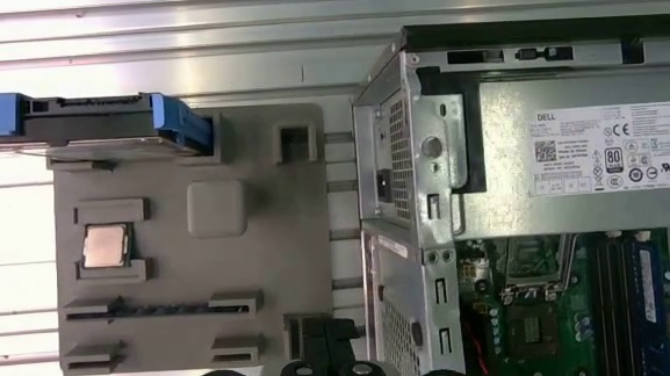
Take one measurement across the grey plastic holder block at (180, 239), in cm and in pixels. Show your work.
Actual size ≈ 21.7 cm
Edges: (57, 246), (329, 231)
Apparent size = √((329 − 57)² + (246 − 231)²) = 272 px
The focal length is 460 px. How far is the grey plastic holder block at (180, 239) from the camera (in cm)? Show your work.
Depth = focal length × actual size ÷ apparent size = 460 × 21.7 ÷ 272 = 36.7 cm
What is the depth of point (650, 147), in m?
0.22
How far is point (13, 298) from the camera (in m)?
0.37
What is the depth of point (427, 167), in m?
0.21
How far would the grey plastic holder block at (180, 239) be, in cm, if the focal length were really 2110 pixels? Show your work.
Depth = focal length × actual size ÷ apparent size = 2110 × 21.7 ÷ 272 = 168.3 cm
